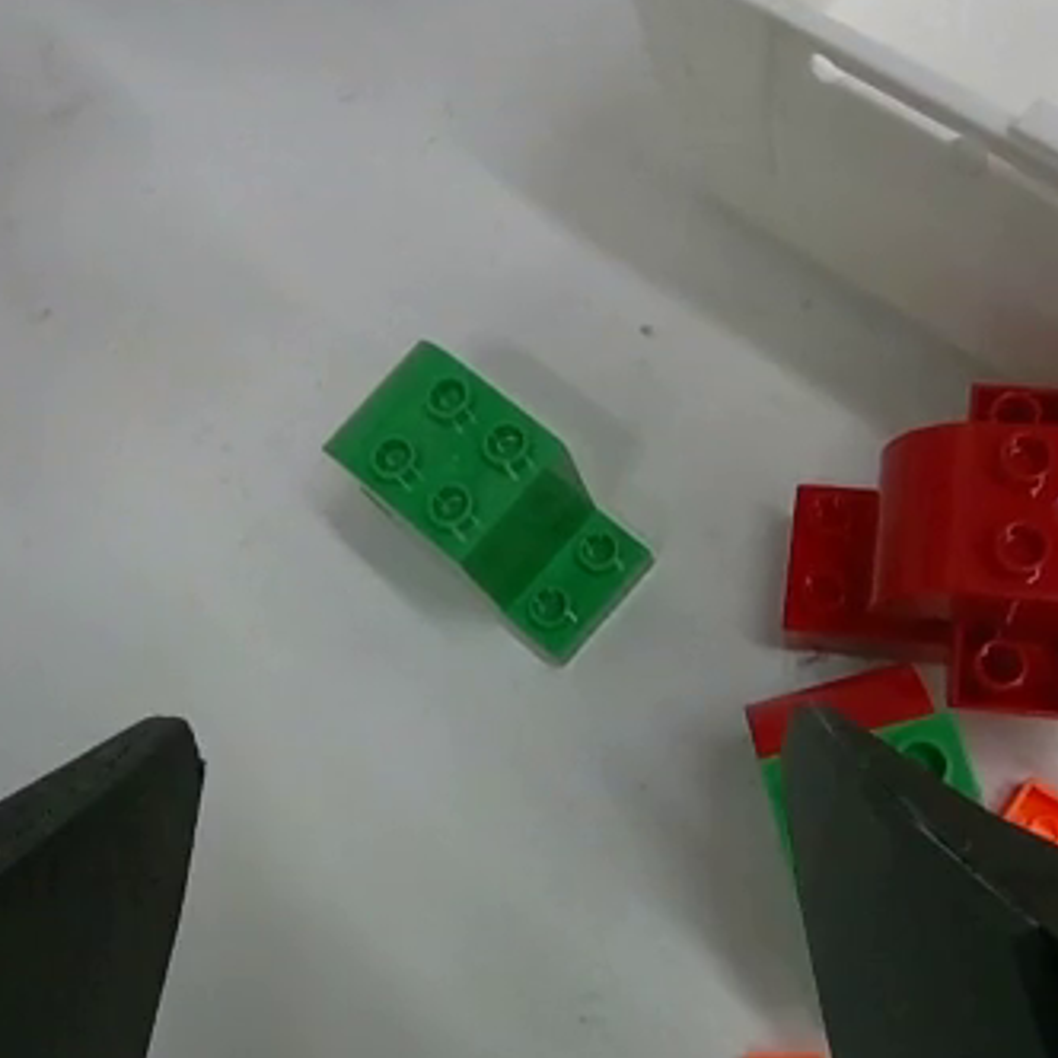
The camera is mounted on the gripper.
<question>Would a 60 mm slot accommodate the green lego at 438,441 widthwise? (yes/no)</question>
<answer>yes</answer>
